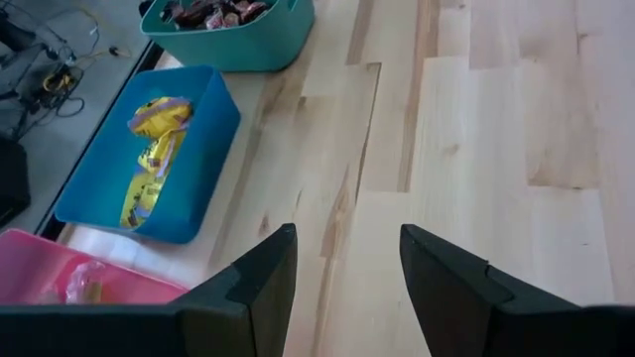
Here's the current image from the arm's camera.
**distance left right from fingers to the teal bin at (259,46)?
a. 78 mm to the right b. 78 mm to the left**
b

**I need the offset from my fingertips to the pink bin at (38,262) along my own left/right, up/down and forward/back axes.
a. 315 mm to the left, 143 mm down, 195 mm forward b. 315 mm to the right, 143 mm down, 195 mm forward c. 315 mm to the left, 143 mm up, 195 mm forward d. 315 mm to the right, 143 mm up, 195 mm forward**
a

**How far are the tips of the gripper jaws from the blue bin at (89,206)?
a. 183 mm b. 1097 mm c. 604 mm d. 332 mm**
d

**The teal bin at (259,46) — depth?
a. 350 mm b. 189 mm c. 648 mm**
a

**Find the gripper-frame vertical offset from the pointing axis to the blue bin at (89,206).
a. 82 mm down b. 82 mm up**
a

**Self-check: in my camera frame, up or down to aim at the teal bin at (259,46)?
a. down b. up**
b

